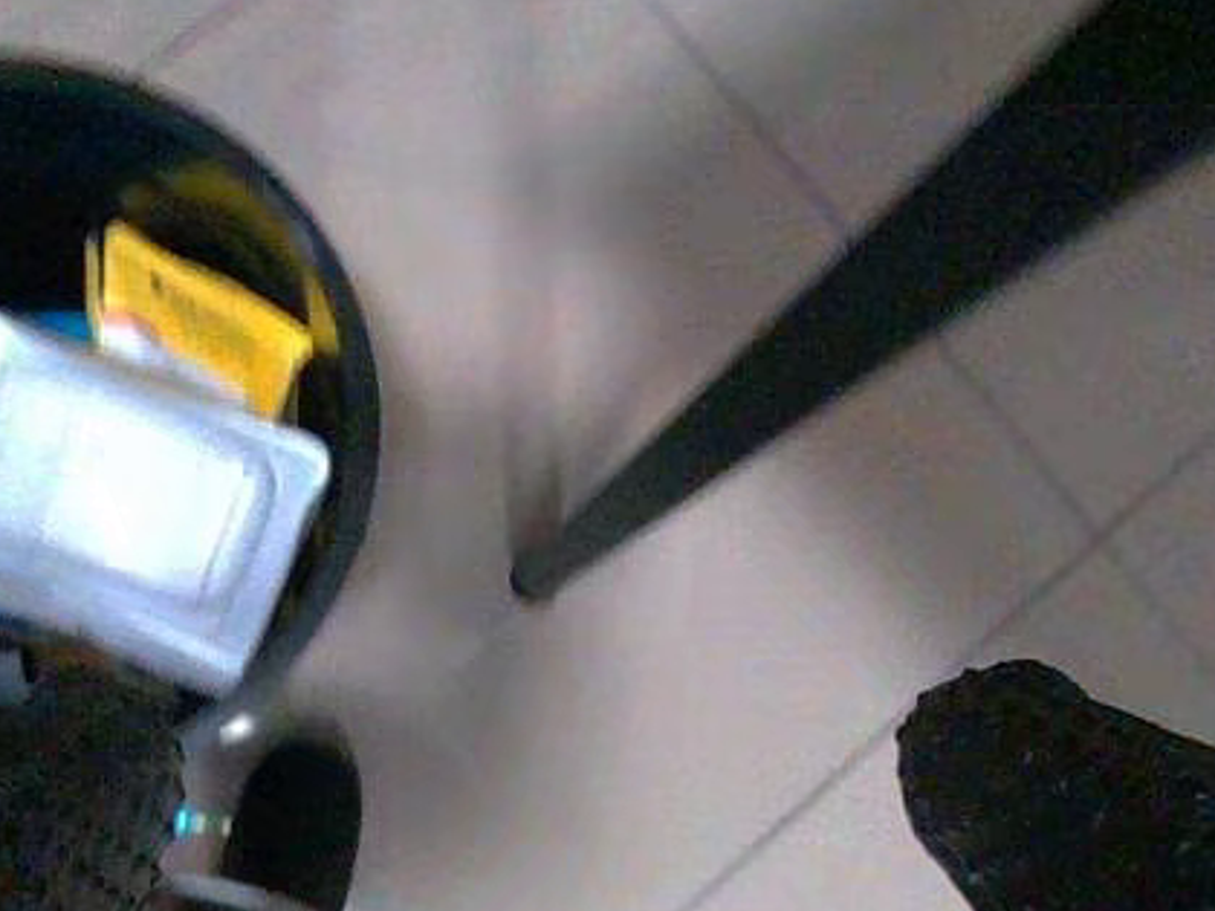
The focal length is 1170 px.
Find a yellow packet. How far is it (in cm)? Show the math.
Pixel: (148, 293)
Opposite edges: (91, 271), (289, 378)
Span in pixels = sqrt((289 - 91)**2 + (378 - 271)**2) = 225 px
Real span ~ 9.7 cm
Distance = focal length * real span / span in pixels = 1170 * 9.7 / 225 = 50.4 cm
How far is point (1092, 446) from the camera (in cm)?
66.3
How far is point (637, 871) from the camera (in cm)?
61.9
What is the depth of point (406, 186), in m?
0.628
